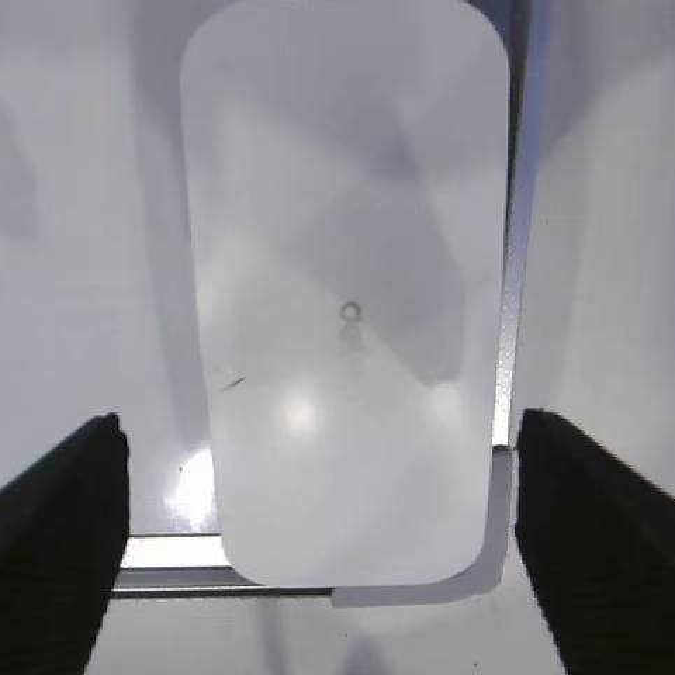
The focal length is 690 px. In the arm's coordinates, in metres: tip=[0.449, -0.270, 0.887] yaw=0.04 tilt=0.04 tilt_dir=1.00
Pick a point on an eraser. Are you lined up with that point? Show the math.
Eraser: pixel (346, 288)
Spot straight below the gripper: (316, 390)
Error right in the picture ~ 0.006 m
Error up in the picture ~ 0.022 m
Picture right, in the arm's axes = (cos(yaw), sin(yaw)) = (cos(0.04), sin(0.04)) = (0.999, 0.040)
Picture up, in the arm's axes = (-sin(yaw), cos(yaw)) = (-0.040, 0.999)
Move = error right * picture right + error up * picture up = 0.006 * (0.999, 0.040) + 0.022 * (-0.040, 0.999) = (0.005, 0.022) m
Goal = tip + move = (0.449, -0.270) + (0.005, 0.022) = (0.454, -0.248) m
Length of the move = sqrt(0.005**2 + 0.022**2) = 0.023 m
Lined up (within 0.02 m)? 0.023 >= 0.02, so no
